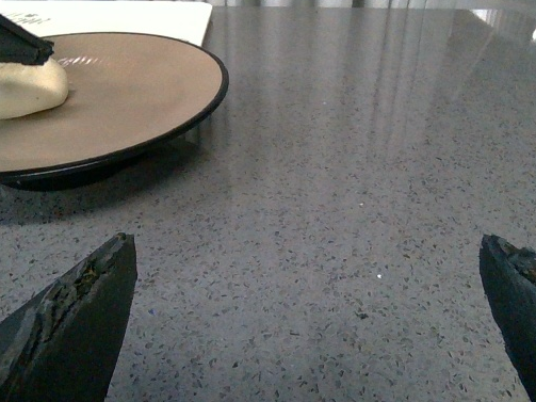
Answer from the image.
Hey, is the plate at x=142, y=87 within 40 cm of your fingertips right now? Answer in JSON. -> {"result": true}
